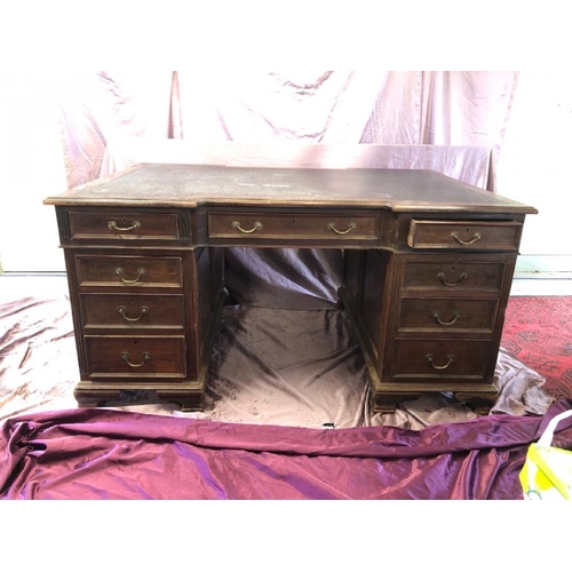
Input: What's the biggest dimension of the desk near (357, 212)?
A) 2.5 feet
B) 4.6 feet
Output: B)
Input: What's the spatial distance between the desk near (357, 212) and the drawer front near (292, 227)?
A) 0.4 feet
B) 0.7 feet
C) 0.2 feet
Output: B)
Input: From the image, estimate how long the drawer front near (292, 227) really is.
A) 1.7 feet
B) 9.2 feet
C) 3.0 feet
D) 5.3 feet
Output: A)
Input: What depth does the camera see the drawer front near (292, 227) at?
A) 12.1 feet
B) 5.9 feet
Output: B)
